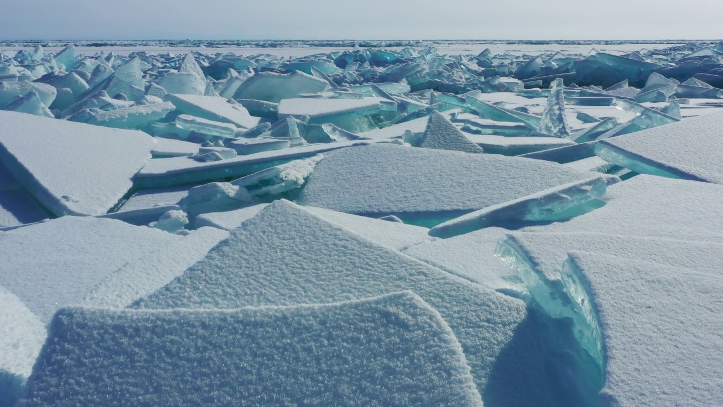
I'm trying to figure out if the transparent ice shard at (528,207) or the surface at (479,336) is closer to the camera. Which? -> The surface at (479,336) is nearer the lens.
Find the distance between the surface at (708,341) and the camera. Measure in centimetres. -> Depth: 318 centimeters.
600 centimeters: is the surface at (287,278) farther than that from the camera? Yes or no? -> no
Distance from the transparent ice shard at (528,207) to the surface at (479,336)? Measure in centimetres. -> About 155 centimeters.
The surface at (287,278) to the surface at (162,184), how far? Measure in centimetres. -> My estimate is 310 centimeters.
depth from camera for the surface at (162,184)
Measure in centimetres. -> Depth: 644 centimeters.
